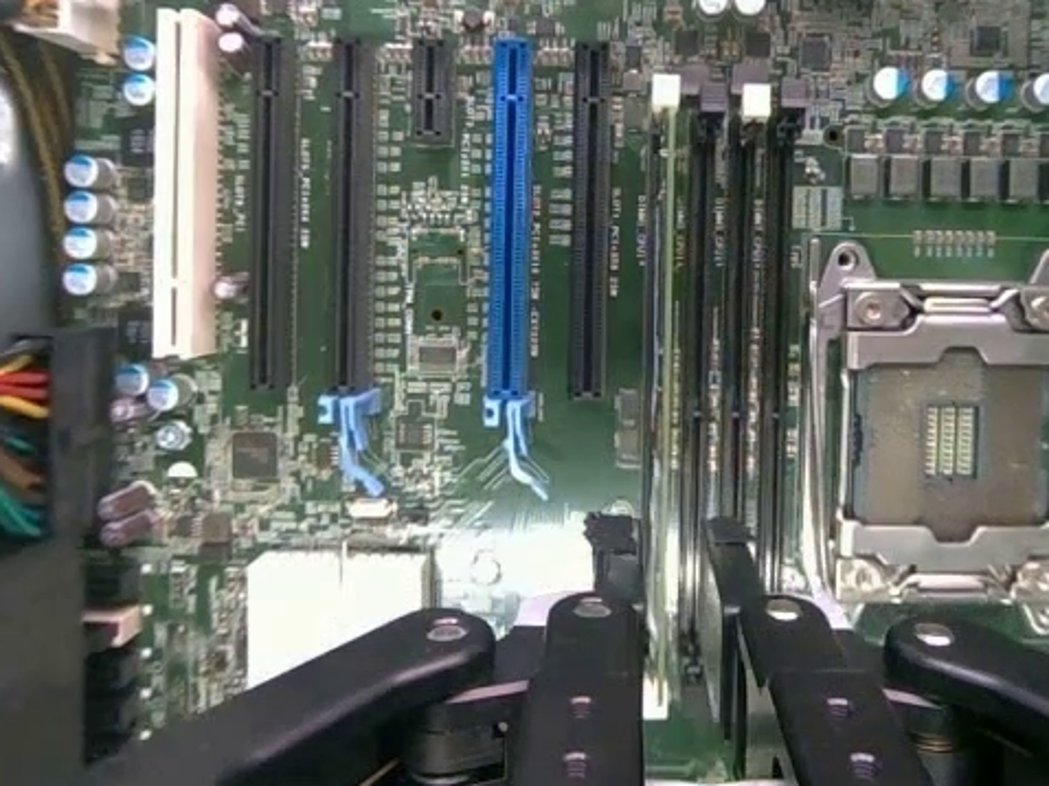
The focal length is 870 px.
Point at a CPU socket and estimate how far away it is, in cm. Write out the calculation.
Position in the image: (971, 497)
Endpoints: (955, 599), (964, 283)
Size in the image = sqrt((964 - 955)^2 + (599 - 283)^2) = 316 px
Real size: about 8.2 cm
Depth = focal length * real size / size in the image = 870 * 8.2 / 316 = 22.6 cm
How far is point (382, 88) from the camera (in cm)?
22.5
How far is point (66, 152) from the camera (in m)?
0.22
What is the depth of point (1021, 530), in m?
0.22
